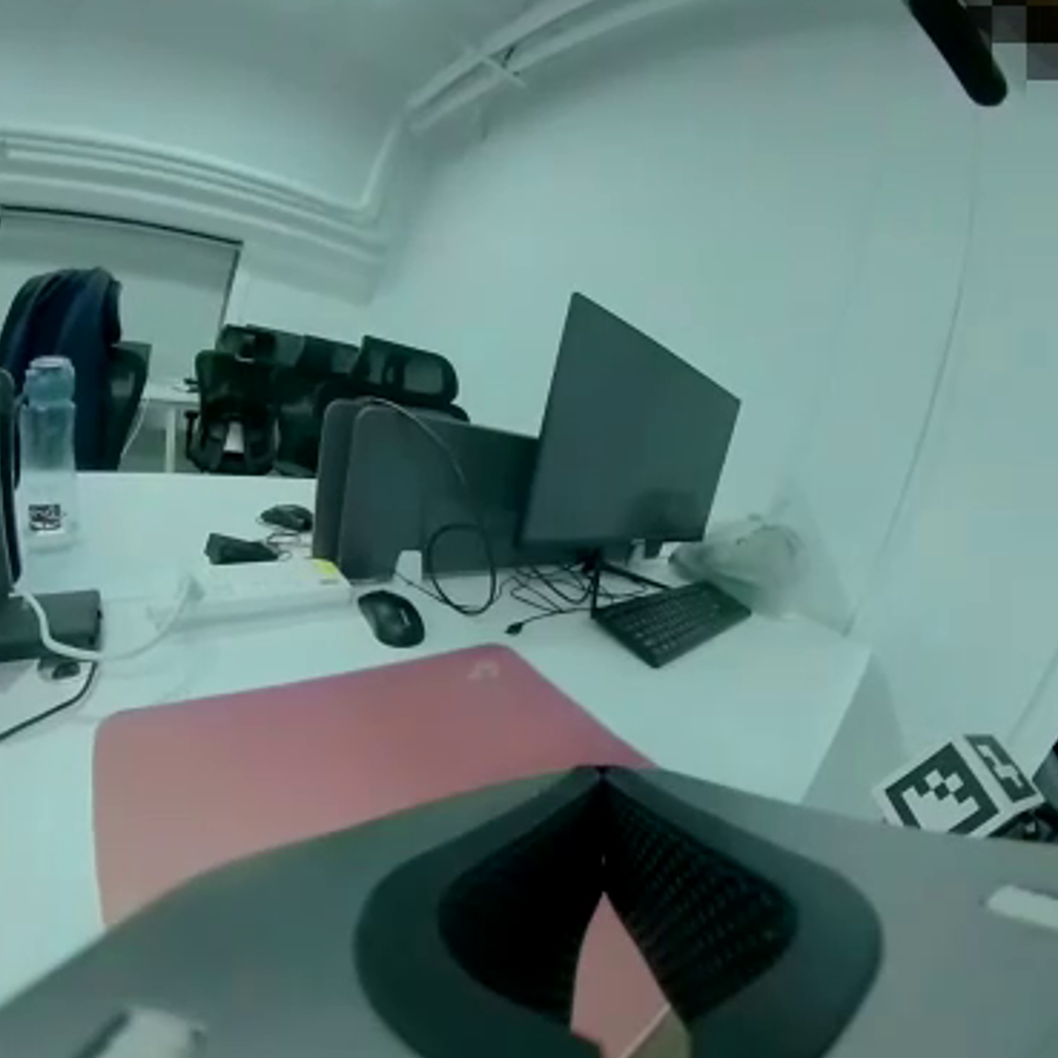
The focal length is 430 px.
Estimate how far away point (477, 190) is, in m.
2.034
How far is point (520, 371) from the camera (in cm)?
179.4
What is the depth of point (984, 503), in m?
0.825
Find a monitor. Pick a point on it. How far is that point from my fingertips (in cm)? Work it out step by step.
Where the fingertips would meet: at (626, 752), depth ≈ 11.0 cm
Monitor: at (635, 425), depth ≈ 70.1 cm
Ahead = object depth - fingertip depth = 70.1 - 11.0 = 59.1 cm
Right of the fingertips ≈ 5.5 cm
Down from the fingertips ≈ -26.8 cm
Straight-line distance = √(ahead² + right² + down²) = √(59.1² + 5.5² + (-26.8)²) = 65.1 cm
